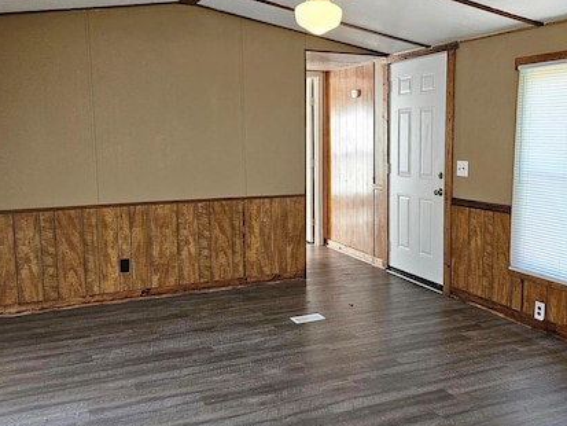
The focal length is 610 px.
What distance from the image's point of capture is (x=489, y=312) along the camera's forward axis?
4803mm

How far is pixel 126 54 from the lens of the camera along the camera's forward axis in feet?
17.3

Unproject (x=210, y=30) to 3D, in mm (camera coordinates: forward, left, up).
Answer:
(5522, 645, 1628)

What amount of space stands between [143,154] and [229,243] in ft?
3.72

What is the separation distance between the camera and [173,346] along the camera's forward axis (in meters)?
4.24

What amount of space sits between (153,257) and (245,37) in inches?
85.2

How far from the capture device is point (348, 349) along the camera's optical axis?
4089mm

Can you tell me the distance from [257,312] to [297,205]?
140cm

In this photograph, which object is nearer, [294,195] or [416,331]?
[416,331]

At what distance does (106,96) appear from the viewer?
526 cm

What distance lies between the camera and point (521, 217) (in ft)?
14.6

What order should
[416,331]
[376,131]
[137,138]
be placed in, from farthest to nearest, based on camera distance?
[376,131] → [137,138] → [416,331]

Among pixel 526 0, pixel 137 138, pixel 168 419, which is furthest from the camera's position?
pixel 137 138

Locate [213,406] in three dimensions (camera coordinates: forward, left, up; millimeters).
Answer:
(3310, 373, -1038)

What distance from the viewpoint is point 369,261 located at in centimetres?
673

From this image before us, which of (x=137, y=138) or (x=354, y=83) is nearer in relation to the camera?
(x=137, y=138)

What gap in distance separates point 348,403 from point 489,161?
2.43 meters

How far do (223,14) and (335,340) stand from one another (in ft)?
10.2

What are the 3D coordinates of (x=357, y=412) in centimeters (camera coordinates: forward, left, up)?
(318, -39, -105)

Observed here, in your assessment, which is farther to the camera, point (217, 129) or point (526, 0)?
point (217, 129)

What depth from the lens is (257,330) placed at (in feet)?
14.9

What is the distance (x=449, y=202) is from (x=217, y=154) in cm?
215

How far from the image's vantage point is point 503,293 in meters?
4.70
